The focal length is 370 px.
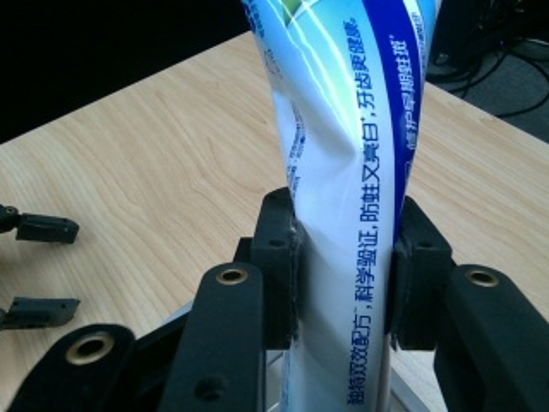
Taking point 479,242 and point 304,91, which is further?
point 479,242

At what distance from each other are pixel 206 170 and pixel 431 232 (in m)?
0.30

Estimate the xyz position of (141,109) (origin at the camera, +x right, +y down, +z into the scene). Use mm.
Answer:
(-147, -108, 428)

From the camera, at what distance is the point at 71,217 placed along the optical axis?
34.4 cm

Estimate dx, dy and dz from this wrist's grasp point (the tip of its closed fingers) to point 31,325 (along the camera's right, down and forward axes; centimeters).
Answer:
(-17.8, 7.3, 14.8)

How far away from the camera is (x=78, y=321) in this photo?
0.926 feet

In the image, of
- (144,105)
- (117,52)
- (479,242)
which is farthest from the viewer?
(117,52)

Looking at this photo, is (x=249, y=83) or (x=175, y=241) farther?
(x=249, y=83)

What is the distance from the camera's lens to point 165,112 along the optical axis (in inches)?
16.50

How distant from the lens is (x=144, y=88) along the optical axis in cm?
45.2

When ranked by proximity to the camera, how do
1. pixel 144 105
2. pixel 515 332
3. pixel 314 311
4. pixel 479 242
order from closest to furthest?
1. pixel 515 332
2. pixel 314 311
3. pixel 479 242
4. pixel 144 105

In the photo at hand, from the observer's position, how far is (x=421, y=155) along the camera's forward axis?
1.117 ft

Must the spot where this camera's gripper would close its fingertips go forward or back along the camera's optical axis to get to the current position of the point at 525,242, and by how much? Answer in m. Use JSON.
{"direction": "forward", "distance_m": 0.162}

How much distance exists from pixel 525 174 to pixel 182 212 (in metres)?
0.30

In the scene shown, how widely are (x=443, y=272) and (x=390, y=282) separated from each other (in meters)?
0.01

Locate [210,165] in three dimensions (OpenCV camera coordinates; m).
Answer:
(-0.060, -0.038, 0.361)

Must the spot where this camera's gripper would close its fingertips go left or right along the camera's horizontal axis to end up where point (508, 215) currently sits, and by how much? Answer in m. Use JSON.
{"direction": "right", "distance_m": 0.174}

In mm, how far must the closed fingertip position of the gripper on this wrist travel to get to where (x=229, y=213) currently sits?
219

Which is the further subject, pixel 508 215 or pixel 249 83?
pixel 249 83

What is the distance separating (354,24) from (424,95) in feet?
1.20

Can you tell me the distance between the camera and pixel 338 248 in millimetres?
77

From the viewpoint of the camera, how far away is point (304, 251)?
0.273 feet

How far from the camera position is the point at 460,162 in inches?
12.98

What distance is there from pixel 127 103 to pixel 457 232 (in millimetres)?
372

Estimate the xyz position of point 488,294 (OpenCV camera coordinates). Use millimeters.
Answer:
(39, 16, 65)

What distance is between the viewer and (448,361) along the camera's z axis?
6.8cm
